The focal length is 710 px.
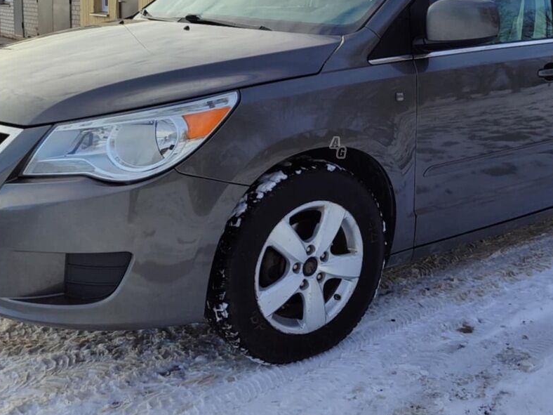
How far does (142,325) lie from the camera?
246 centimetres

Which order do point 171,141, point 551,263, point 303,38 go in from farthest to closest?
point 551,263, point 303,38, point 171,141

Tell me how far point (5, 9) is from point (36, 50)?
25395 millimetres

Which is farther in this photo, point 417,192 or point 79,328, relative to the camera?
point 417,192

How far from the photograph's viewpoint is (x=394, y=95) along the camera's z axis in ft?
9.17

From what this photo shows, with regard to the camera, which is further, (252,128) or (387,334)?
(387,334)

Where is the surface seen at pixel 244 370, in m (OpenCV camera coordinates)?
(-0.11, 0.61, 2.76)

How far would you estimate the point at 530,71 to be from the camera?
3.29 meters

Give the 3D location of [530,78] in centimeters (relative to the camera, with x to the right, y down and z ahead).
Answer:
(122, -61, 329)

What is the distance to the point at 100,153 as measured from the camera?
2331 millimetres

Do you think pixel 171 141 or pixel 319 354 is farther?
pixel 319 354

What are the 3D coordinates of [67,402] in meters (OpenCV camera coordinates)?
(-0.71, 0.66, 2.56)

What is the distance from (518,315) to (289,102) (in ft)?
5.00

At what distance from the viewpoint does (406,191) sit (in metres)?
2.92

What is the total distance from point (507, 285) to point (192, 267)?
182cm

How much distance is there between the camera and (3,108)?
8.12ft

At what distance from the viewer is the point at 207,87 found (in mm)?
2412

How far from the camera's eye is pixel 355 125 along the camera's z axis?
2690 millimetres

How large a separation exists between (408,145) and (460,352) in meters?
0.87

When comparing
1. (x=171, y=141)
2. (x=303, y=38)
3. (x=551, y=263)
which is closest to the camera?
(x=171, y=141)

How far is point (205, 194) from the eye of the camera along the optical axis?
2384mm

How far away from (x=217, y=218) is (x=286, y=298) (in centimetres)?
45

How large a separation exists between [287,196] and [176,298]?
0.51 m
